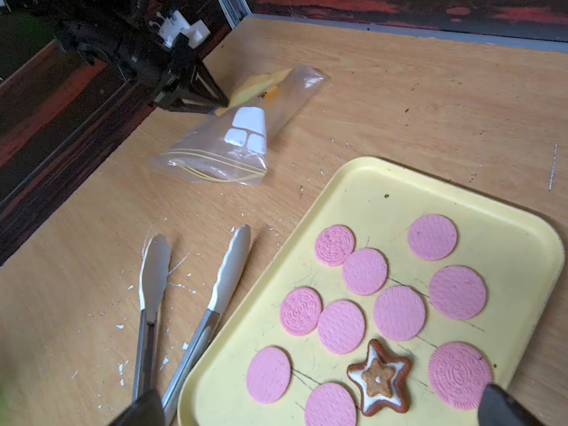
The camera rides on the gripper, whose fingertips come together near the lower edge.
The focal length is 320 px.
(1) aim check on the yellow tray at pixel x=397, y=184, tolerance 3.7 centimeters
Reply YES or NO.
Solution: NO
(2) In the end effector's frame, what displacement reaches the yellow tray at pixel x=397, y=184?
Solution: right 8.5 centimeters, down 3.3 centimeters and forward 25.9 centimeters
